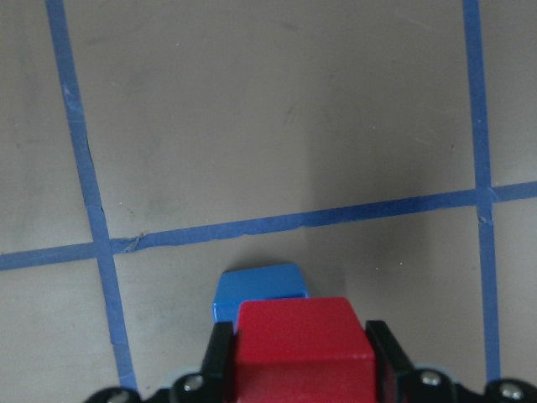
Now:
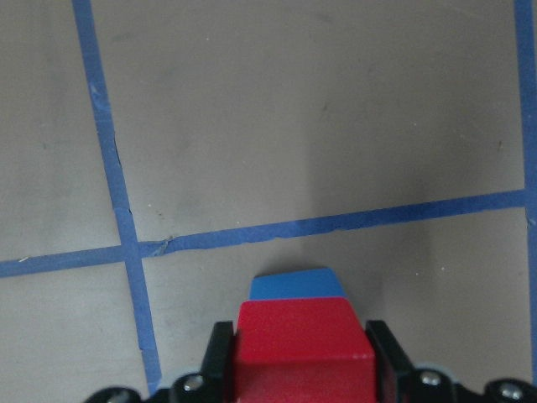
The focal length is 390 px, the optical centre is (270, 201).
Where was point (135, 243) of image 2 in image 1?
[107, 240]
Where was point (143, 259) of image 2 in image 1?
[115, 256]
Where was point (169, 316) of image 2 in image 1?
[140, 311]
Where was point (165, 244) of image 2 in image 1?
[136, 241]
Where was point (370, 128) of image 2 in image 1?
[332, 130]
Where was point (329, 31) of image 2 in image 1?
[293, 39]
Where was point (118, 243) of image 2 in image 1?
[90, 239]
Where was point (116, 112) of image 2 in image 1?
[88, 113]
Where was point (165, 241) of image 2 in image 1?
[136, 238]
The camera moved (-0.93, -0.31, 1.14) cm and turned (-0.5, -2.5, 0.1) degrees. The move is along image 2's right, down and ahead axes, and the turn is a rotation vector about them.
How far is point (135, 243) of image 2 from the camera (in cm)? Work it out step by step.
Same point in image 1: (107, 240)
Lens distortion: small
Corrected for the turn = (107, 240) rotated by (0.5, 2.5, -0.1) degrees = (127, 236)
Shift in x = 127 - 135 = -8 px, too small to triangulate
Estimated depth ≈ 22.9 cm
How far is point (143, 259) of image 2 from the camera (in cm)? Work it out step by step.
Same point in image 1: (115, 256)
Lens distortion: small
Corrected for the turn = (115, 256) rotated by (0.5, 2.5, -0.1) degrees = (135, 252)
Shift in x = 135 - 143 = -8 px, too small to triangulate
Estimated depth ≈ 23.1 cm
